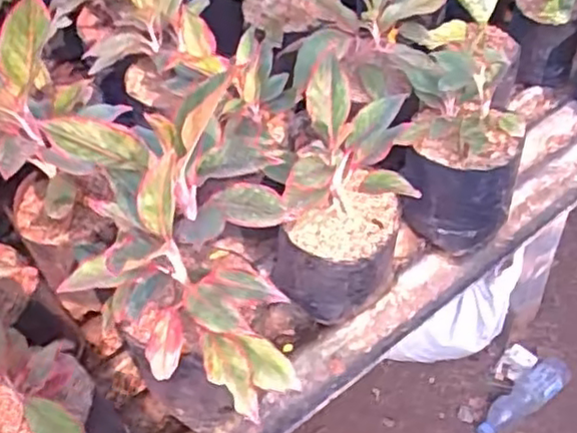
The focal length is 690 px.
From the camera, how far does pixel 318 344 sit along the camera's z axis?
0.899 m

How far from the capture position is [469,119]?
87.1cm

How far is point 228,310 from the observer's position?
603mm

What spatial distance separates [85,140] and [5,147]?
130 mm

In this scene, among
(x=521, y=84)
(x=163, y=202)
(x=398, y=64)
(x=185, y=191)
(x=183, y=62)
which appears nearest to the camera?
(x=163, y=202)

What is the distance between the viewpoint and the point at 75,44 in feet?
4.016

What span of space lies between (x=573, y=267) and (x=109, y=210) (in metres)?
1.208

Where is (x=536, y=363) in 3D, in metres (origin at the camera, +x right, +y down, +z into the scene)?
(0.504, 0.298, 1.364)

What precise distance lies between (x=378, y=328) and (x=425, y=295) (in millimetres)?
82

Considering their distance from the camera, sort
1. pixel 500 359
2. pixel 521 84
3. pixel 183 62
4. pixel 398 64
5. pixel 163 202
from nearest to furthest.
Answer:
1. pixel 163 202
2. pixel 183 62
3. pixel 398 64
4. pixel 521 84
5. pixel 500 359

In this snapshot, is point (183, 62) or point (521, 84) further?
point (521, 84)

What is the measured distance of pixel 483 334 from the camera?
125.5cm

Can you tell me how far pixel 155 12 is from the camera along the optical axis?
3.092ft

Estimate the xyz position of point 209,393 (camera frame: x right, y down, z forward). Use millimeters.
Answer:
(-87, 196, 765)

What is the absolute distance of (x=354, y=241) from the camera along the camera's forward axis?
821 mm

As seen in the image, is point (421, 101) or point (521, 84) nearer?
point (421, 101)

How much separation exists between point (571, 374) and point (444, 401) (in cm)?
27.1

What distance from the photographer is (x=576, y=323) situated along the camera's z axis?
4.781ft

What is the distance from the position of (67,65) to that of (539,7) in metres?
0.809

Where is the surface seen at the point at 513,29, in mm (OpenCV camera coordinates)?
(363, -301, 1090)

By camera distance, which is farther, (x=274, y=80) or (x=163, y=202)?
(x=274, y=80)

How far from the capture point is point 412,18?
0.931 metres

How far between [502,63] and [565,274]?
2.811 ft
